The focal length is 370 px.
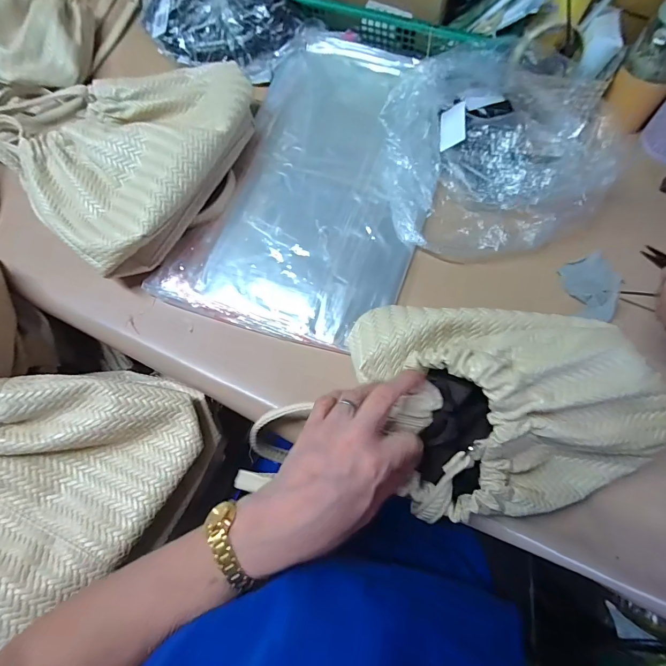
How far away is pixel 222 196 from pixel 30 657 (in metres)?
0.464

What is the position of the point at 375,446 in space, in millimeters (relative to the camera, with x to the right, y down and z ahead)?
(30, 80, 259)

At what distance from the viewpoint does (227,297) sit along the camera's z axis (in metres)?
0.430

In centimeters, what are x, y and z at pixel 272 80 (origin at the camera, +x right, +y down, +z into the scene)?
(-9.2, -38.8, 56.4)

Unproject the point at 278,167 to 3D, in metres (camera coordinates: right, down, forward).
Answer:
(-0.075, -0.226, 0.502)

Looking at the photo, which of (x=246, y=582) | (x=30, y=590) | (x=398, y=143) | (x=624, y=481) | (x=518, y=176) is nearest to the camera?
(x=246, y=582)

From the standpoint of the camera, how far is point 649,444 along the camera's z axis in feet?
1.028

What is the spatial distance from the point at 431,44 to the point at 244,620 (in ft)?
2.212

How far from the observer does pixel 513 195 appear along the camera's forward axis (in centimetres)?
42.0

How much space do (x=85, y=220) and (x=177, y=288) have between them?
0.129 meters

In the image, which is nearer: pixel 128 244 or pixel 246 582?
pixel 246 582

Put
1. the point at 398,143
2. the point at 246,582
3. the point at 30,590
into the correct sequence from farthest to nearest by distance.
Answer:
the point at 398,143, the point at 30,590, the point at 246,582

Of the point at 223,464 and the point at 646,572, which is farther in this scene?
the point at 223,464

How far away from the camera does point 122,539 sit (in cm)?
34.2

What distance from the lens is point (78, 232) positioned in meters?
0.412

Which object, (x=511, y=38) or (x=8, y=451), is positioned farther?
(x=511, y=38)

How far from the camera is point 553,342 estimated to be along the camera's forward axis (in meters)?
0.305

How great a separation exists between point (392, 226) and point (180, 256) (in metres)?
0.264

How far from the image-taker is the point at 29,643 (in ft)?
0.842

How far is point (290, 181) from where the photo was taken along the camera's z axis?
0.494m

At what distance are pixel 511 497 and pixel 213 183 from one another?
0.479 metres

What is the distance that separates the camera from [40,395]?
1.166 ft

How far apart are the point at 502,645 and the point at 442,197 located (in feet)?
1.489
